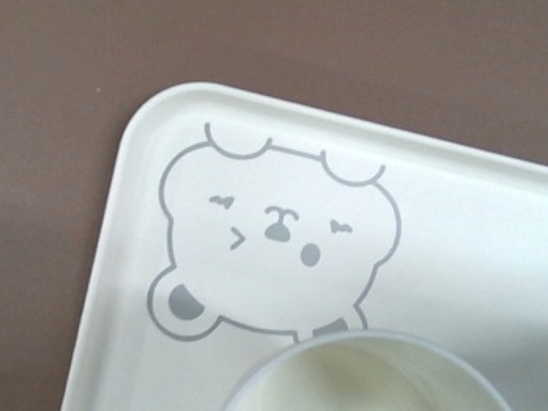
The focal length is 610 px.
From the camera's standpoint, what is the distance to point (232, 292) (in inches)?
9.87

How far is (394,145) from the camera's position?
0.266m

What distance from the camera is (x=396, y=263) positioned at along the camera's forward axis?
26.2cm

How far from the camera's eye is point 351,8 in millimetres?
273

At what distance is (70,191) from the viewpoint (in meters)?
0.249

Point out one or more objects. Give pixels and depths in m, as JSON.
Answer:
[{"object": "tray", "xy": [526, 232], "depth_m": 0.273}]

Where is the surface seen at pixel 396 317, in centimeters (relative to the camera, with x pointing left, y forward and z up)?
(-5.2, 26.1, -4.8)

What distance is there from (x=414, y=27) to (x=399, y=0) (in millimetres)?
14

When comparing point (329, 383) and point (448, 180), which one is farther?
point (448, 180)

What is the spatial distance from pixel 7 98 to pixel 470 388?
0.674ft

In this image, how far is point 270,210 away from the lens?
256mm

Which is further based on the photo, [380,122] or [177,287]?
[380,122]

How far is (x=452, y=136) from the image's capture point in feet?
0.900

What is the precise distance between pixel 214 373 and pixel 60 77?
13.8 centimetres

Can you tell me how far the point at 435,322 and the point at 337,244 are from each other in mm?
54

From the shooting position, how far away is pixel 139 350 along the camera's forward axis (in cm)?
24.3

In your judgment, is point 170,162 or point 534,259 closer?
point 170,162

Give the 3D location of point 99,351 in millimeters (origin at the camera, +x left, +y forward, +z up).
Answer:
(70, 240, -59)
